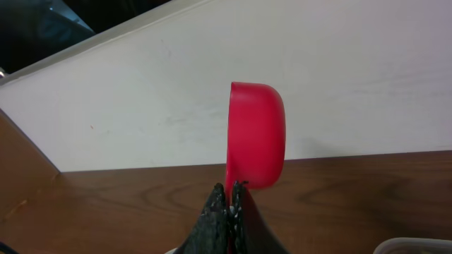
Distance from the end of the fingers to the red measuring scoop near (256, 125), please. The red measuring scoop near (256, 125) is 3.9 centimetres away.
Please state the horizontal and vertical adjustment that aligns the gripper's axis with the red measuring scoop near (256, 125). Aligning the claw with the red measuring scoop near (256, 125) in the end effector's frame takes 1.5 centimetres right and 2.8 centimetres up.
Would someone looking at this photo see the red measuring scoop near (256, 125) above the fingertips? Yes.
